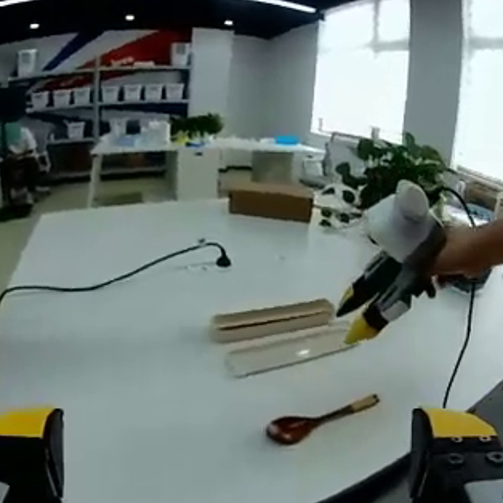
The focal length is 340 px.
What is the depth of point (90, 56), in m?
5.027
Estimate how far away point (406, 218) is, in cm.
31.5
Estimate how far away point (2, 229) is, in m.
3.054
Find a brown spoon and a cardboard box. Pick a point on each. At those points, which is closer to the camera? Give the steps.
Brown spoon: at (290, 430), depth ≈ 38.6 cm
Cardboard box: at (258, 199), depth ≈ 119.2 cm
Depths: 38.6 < 119.2
Closer to the camera: brown spoon
